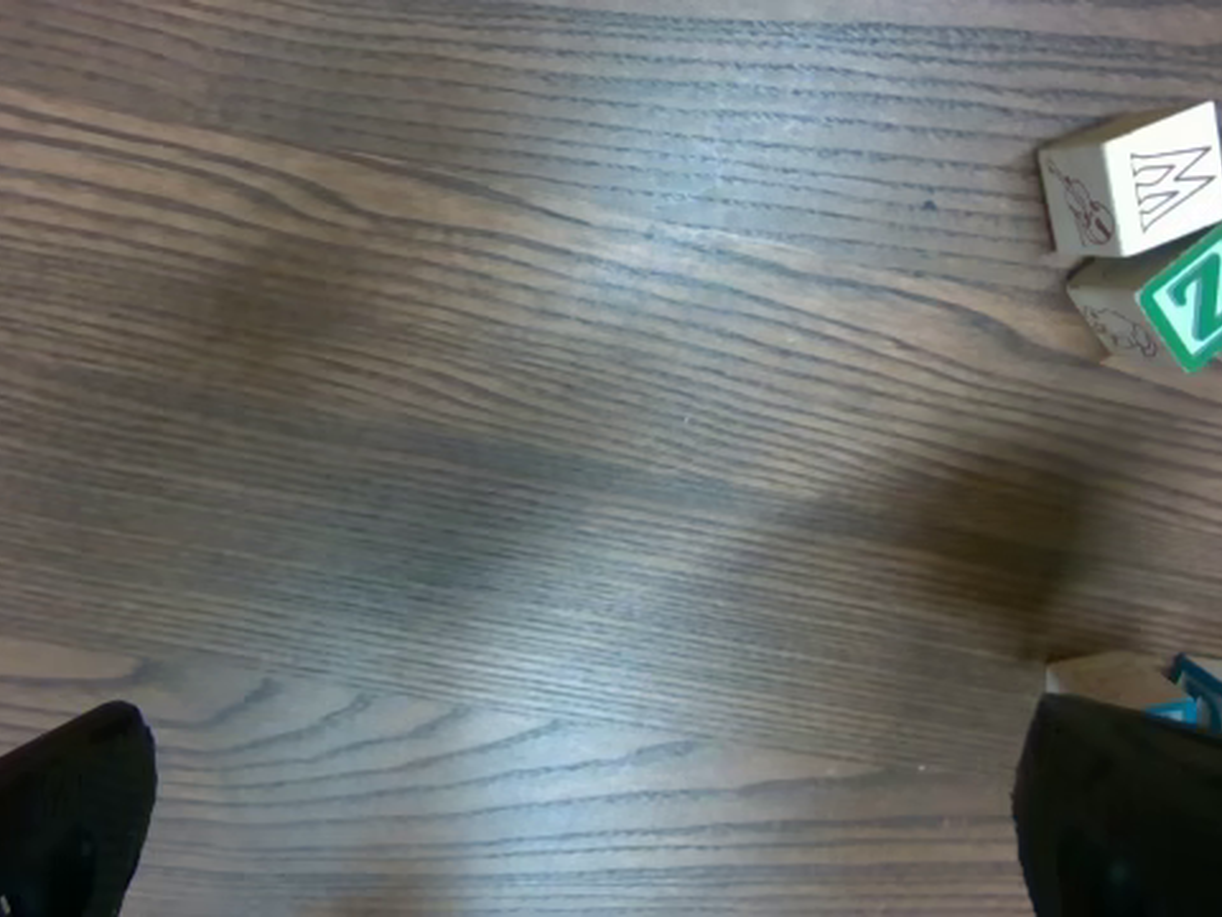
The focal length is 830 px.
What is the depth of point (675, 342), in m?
0.242
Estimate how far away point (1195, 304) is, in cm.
21.6
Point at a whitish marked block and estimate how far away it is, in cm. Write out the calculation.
Location: (1134, 177)
Edge pixels: (1123, 119), (1149, 249)
Size in the image = √((1149 - 1123)² + (249 - 119)²) = 133 px
True size ≈ 3.4 cm
Depth = focal length × true size / size in the image = 830 × 3.4 / 133 = 21.2 cm
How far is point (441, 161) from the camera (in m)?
0.223
